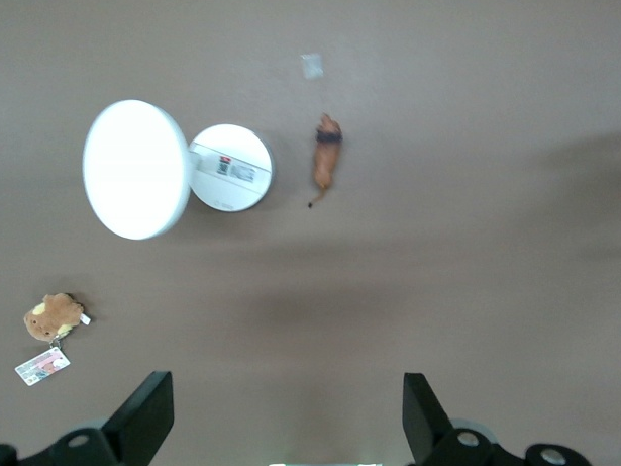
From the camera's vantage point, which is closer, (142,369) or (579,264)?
(579,264)

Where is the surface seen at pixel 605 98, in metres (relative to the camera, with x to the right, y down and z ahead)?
(0.410, -0.187, 0.536)

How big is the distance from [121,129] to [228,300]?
342 mm

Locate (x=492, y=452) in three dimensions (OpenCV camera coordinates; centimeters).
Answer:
(4.7, 5.6, 9.9)

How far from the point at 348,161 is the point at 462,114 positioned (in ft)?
0.564

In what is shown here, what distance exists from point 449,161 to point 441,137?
0.035 m

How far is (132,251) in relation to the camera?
597 mm

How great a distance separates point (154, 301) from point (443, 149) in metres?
0.493

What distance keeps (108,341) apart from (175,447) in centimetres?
21.8

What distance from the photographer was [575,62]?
0.528m

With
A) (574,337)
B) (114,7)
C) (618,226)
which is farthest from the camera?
(574,337)

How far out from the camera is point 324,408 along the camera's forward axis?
646 mm

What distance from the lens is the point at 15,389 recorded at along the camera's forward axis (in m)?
0.651

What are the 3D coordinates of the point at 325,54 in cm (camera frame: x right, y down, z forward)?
(2.1, -24.5, 53.4)

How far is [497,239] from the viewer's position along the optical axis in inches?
22.84

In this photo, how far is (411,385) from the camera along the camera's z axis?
0.453ft

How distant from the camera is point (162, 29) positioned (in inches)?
20.96

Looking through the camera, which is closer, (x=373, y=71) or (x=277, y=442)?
(x=373, y=71)

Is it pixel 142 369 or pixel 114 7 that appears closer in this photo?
pixel 114 7

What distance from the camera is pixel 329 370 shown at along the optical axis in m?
0.631

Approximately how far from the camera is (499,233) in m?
0.578

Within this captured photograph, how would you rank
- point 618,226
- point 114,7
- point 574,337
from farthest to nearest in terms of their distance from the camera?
point 574,337
point 618,226
point 114,7

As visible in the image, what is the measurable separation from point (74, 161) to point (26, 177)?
3.06 inches
